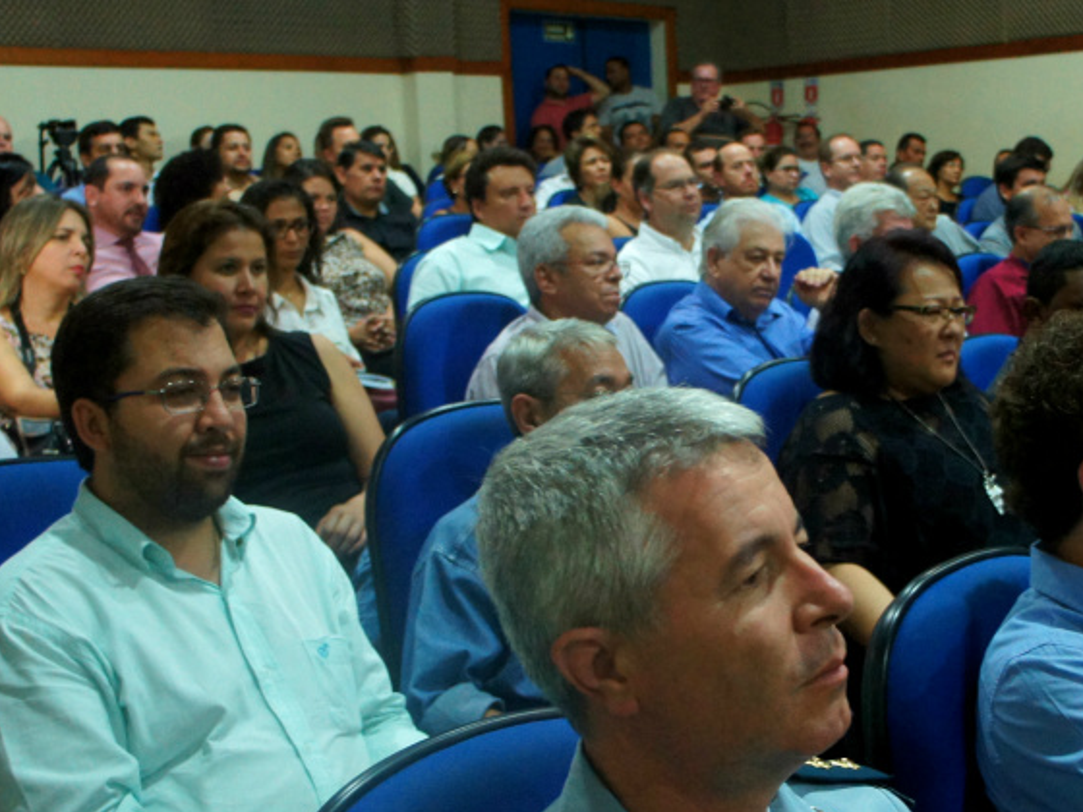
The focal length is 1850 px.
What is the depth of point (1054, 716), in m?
1.534
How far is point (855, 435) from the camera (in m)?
2.267
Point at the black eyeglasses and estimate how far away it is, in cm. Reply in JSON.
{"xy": [198, 395], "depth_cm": 175.4}
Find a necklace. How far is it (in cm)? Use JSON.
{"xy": [965, 455], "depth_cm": 232.6}
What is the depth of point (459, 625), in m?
1.973
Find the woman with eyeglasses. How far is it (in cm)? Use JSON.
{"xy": [896, 432], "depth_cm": 229.3}
